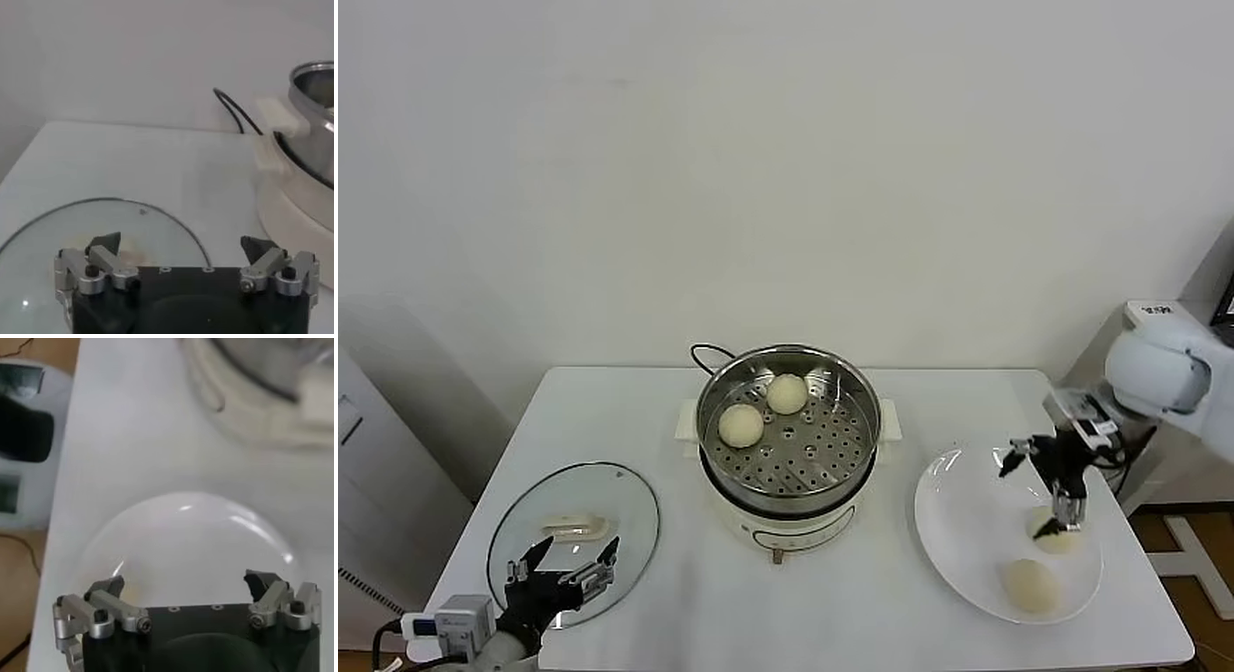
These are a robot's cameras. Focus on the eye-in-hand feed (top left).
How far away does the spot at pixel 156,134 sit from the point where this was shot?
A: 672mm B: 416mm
A
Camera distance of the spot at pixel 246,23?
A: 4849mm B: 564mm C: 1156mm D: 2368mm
B
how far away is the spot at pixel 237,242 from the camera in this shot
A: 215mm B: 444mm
B
